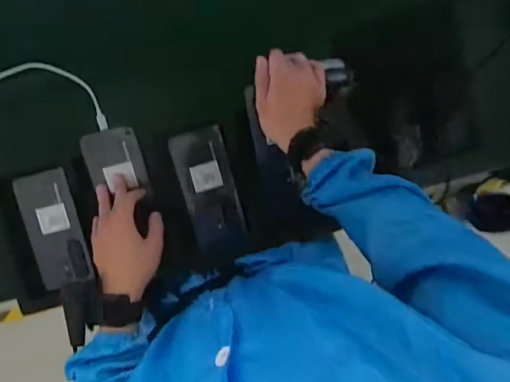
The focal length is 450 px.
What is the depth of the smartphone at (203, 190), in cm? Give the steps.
Opposite edges: (191, 131), (226, 256)
True size across the view: about 18.6 cm
Apparent size = sqrt((226 - 191)^2 + (256 - 131)^2) = 130 px
Depth = focal length * true size / apparent size = 450 * 18.6 / 130 = 64.4 cm
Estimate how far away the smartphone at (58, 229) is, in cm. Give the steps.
Opposite edges: (37, 172), (71, 282)
True size across the view: about 16.3 cm
Apparent size = sqrt((71 - 37)^2 + (282 - 172)^2) = 115 px
Depth = focal length * true size / apparent size = 450 * 16.3 / 115 = 63.8 cm
